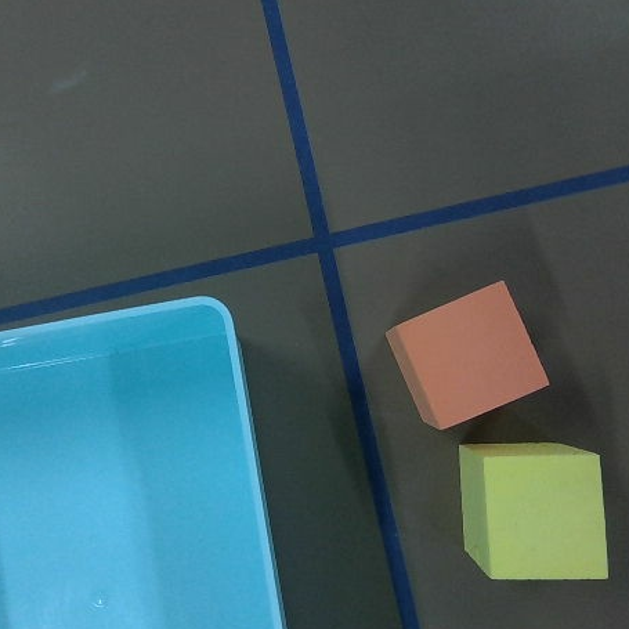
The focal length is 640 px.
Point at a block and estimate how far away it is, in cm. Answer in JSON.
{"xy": [532, 513], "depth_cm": 33.9}
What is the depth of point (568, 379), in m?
0.398
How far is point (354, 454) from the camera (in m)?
0.404
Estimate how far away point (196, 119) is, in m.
0.423
